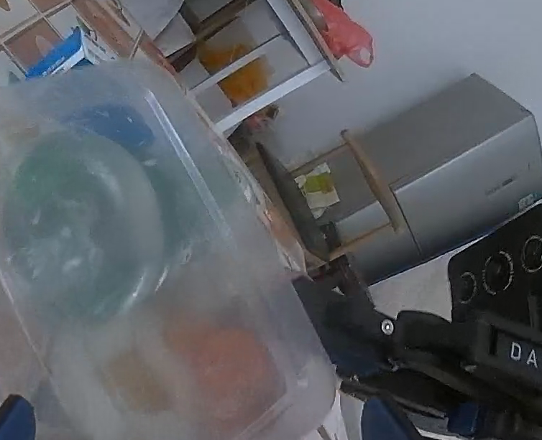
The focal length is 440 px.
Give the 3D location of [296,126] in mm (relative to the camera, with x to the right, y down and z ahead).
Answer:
(159, -554, 2581)

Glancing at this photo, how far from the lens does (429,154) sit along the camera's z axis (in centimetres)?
218.4

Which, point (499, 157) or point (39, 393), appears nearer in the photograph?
point (39, 393)

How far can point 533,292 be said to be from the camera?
18.4 cm

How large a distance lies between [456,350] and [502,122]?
2.30 metres

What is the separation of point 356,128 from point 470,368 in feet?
8.56

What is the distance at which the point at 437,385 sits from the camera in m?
0.18

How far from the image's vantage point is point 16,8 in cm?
25.6

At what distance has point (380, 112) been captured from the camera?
2.58 metres

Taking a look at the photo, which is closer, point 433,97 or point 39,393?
point 39,393

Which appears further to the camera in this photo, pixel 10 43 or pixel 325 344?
pixel 10 43

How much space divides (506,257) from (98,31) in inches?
16.26

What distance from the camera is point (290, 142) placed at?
2.62m

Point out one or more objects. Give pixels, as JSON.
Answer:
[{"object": "clear container", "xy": [119, 298]}]

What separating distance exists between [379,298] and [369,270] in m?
0.22

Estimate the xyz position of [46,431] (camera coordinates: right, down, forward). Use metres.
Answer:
(-0.065, 0.061, 0.106)

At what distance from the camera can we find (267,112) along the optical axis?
229.9 centimetres

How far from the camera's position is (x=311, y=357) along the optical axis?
0.15 meters
